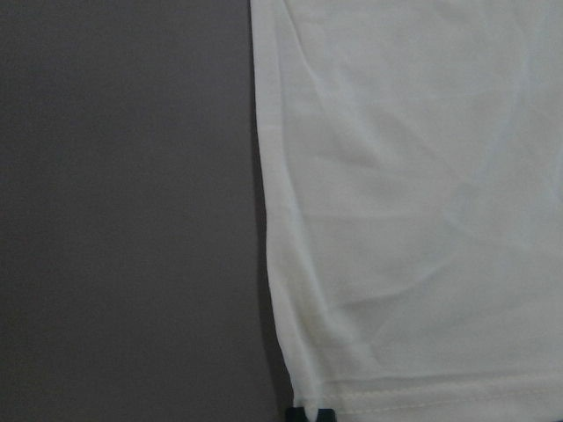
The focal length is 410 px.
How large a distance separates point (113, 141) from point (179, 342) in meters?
0.080

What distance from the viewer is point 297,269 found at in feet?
0.526

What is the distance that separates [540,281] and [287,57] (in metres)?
0.142

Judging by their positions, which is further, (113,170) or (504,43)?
(504,43)

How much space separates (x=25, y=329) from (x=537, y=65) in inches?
9.13

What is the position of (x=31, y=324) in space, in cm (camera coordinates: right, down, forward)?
(-9.2, 4.1, 14.9)

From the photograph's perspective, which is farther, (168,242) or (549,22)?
(549,22)

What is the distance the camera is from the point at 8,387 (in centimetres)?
14.7

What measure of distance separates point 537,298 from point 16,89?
0.224 m

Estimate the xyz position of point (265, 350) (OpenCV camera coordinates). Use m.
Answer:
(-0.006, 0.053, 0.158)

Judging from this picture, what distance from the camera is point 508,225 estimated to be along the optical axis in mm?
173

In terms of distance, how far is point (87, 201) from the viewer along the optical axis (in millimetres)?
154

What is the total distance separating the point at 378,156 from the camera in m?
0.168

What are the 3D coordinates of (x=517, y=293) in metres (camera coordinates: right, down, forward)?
(0.099, 0.033, 0.171)

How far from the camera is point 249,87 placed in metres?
0.164

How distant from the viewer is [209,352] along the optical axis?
0.156 meters

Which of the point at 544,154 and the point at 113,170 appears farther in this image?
the point at 544,154

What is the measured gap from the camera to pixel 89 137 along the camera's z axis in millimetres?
155

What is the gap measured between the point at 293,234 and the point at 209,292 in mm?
39

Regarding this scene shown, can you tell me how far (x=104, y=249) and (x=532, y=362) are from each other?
179mm

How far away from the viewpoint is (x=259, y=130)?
163 millimetres
